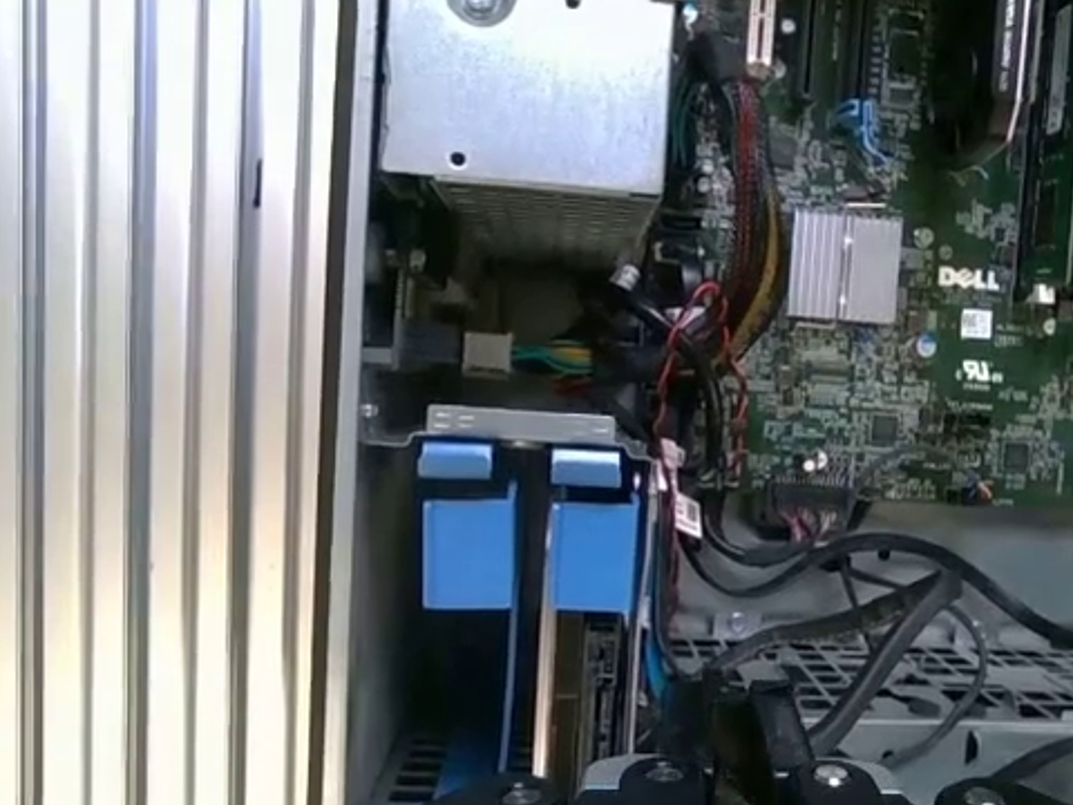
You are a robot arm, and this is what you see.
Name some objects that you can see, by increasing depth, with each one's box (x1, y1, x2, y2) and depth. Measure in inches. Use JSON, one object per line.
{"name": "black cable", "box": [651, 496, 682, 678], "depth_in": 10.8}
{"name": "black cable", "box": [586, 382, 651, 443], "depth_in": 11.4}
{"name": "black cable", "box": [852, 570, 990, 771], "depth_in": 11.6}
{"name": "silver heatsink", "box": [787, 208, 903, 326], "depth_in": 13.5}
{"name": "black cable", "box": [702, 490, 818, 568], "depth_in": 13.8}
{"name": "black cable", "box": [704, 584, 919, 673], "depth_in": 14.7}

